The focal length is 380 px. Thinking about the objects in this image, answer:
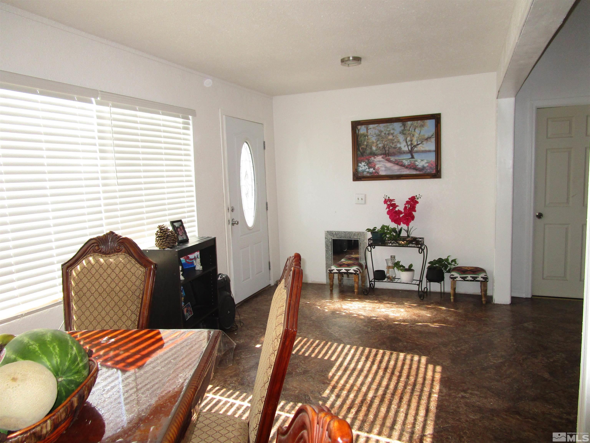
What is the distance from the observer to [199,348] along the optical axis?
1.46 meters

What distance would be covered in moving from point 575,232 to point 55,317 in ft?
16.1

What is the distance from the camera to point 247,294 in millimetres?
4672

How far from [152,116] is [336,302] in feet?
9.12

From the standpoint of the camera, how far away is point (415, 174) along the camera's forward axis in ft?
15.2

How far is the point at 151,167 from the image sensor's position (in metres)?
3.33

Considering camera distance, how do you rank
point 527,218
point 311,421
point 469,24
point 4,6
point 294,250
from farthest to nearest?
point 294,250
point 527,218
point 469,24
point 4,6
point 311,421

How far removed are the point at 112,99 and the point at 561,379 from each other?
3.79 meters

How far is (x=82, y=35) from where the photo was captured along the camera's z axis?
2.69 meters

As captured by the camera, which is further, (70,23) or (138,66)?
(138,66)

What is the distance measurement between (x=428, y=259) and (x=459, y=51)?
7.74 feet

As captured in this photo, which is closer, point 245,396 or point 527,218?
point 245,396

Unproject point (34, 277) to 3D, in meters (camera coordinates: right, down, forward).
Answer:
(-1.67, 0.36, 2.45)

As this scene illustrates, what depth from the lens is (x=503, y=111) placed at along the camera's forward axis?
400cm

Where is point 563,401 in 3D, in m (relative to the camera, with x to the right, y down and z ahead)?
(1.66, 1.11, 2.37)

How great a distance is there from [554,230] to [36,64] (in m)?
4.94

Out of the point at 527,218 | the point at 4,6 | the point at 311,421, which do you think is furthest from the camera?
the point at 527,218

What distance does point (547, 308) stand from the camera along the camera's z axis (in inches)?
157

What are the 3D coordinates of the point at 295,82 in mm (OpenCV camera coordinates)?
(8, -1612, 4461)

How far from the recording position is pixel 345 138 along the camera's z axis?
16.2ft

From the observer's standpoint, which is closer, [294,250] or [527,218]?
[527,218]

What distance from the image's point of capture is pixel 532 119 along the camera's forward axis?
163 inches

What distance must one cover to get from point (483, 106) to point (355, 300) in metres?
2.65
